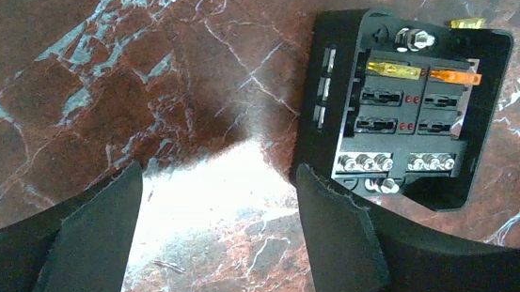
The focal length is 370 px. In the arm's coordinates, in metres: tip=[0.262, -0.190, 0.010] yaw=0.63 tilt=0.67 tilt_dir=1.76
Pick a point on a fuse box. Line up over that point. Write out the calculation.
Fuse box: at (397, 113)
Spot straight below the gripper: (194, 153)
Offset right in the image ~ 0.086 m
Offset up in the image ~ 0.018 m
Image right, in the arm's axes = (cos(yaw), sin(yaw)) = (cos(0.63), sin(0.63)) = (0.808, 0.589)
Image up, in the arm's axes = (-sin(yaw), cos(yaw)) = (-0.589, 0.808)
Move = offset right * image right + offset up * image up = 0.086 * (0.808, 0.589) + 0.018 * (-0.589, 0.808) = (0.059, 0.065) m
Goal = tip + move = (0.262, -0.190) + (0.059, 0.065) = (0.321, -0.125) m
Length of the move = sqrt(0.059**2 + 0.065**2) = 0.088 m
Lined up before moving (within 0.02 m)? 0.088 >= 0.02, so no
